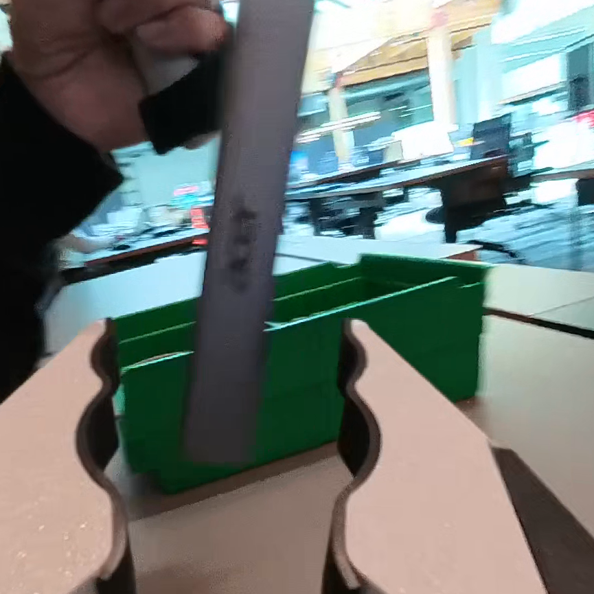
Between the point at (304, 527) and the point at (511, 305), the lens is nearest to the point at (304, 527).
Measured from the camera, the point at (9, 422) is 87 millimetres away.
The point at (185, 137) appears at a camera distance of 244 millimetres.
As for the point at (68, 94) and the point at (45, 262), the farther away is the point at (45, 262).
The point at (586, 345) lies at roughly 523 millimetres from the camera.
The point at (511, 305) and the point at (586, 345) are 165 millimetres apart.
